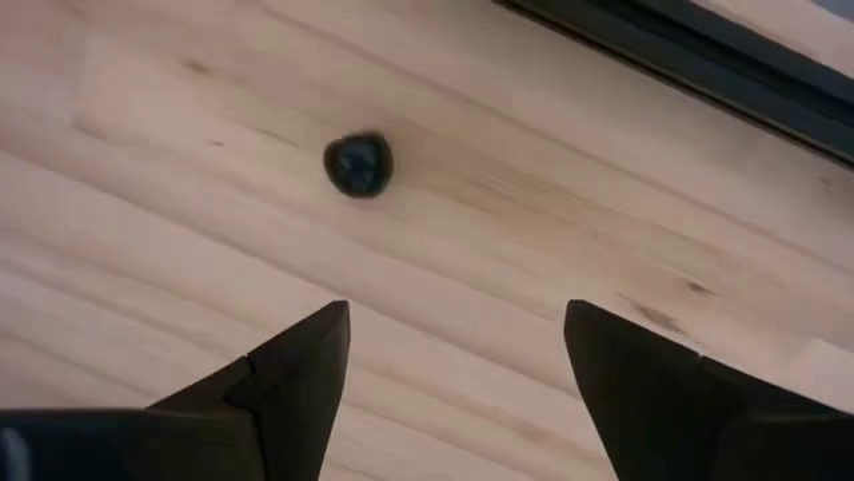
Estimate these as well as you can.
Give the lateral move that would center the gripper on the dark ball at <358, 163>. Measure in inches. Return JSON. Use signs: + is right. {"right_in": -1.4}
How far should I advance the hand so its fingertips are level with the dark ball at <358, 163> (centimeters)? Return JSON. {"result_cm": 7.1}
